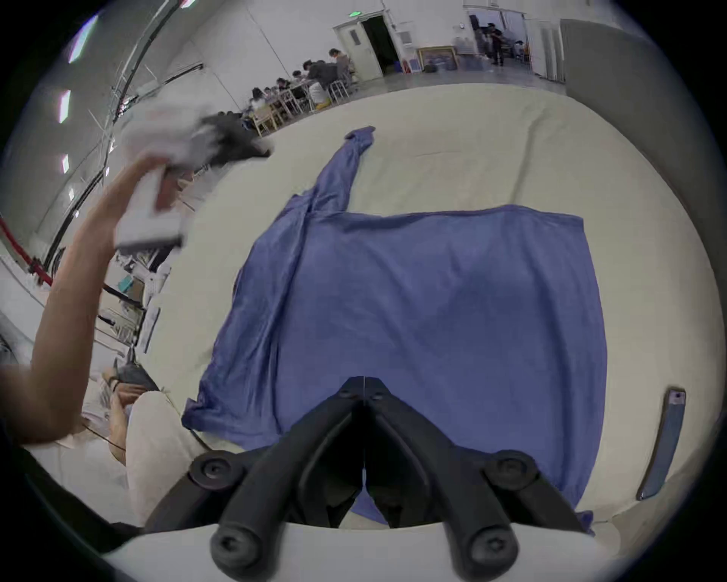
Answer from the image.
> So how far away from us is point <345, 149> in this picture?
A) 0.244 meters B) 0.350 meters C) 0.501 meters
C
> So how far away from us is point <401, 307> in this picture?
A) 0.126 meters B) 0.236 meters
B
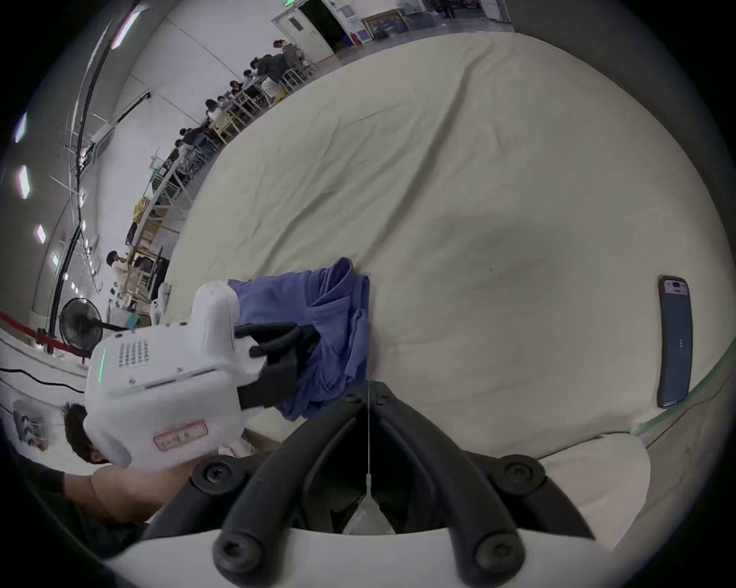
> So how far away from us is point <200, 216> in this picture?
A) 0.348 meters B) 0.717 meters
B
> So how far away from us is point <422, 269> in this picture?
A) 0.440 meters B) 0.062 meters C) 0.119 meters D) 0.229 meters
D
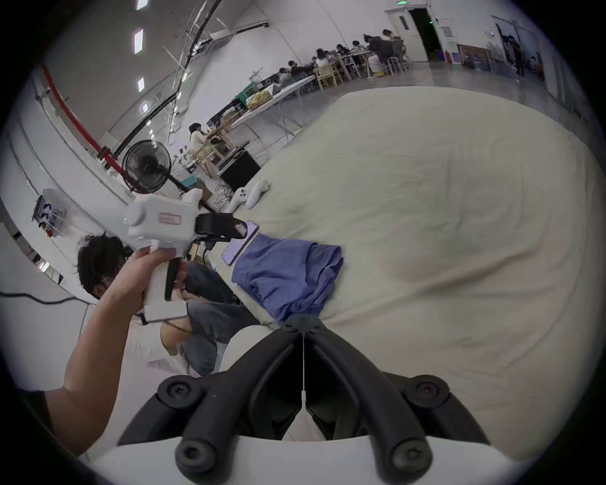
> So how far away from us is point <206, 138> in this picture?
A) 0.923 meters B) 0.521 meters C) 1.635 meters D) 2.898 meters
D
> So how far away from us is point <366, 202> in this picture?
A) 0.418 meters B) 0.819 meters
A
